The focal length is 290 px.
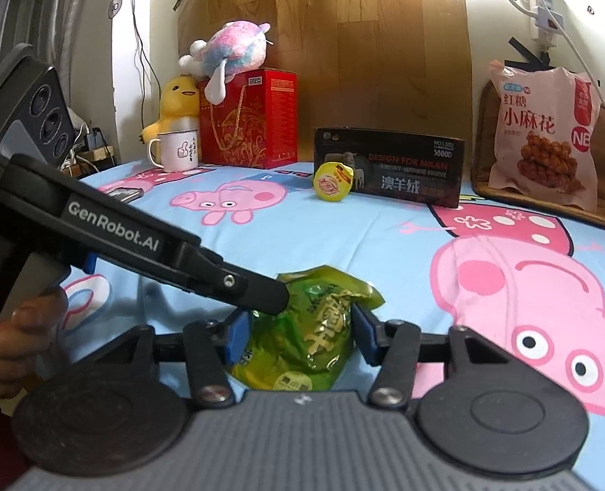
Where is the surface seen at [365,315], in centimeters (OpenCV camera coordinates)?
(2.6, 2.9, 11.7)

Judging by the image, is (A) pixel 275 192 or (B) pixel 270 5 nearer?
(A) pixel 275 192

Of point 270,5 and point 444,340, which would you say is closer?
point 444,340

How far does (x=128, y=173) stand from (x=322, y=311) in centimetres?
62.0

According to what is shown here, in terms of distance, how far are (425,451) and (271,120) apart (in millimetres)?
557

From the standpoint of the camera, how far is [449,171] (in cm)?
31.1

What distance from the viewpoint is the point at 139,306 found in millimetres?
178

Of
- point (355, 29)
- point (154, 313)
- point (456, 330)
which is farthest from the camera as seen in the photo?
point (355, 29)

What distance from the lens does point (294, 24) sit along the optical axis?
1.697 ft

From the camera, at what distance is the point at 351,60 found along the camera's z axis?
499 mm

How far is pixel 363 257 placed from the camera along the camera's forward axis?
8.89 inches

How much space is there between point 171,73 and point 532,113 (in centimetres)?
92.1

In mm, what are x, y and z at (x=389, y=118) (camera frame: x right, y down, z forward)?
(173, -252, 530)

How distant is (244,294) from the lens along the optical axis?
0.361 feet

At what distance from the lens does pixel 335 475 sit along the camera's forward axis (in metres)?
0.037

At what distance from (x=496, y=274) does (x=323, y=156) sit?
10.80 inches

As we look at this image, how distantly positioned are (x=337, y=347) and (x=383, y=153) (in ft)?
0.944

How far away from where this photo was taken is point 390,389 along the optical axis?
59 mm

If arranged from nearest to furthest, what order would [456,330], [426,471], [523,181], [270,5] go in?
[426,471]
[456,330]
[523,181]
[270,5]

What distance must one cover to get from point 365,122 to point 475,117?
227mm

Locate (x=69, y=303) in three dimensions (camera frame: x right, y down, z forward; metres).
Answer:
(-0.185, 0.047, 0.176)

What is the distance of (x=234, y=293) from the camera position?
0.355ft

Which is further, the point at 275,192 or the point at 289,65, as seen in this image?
the point at 289,65
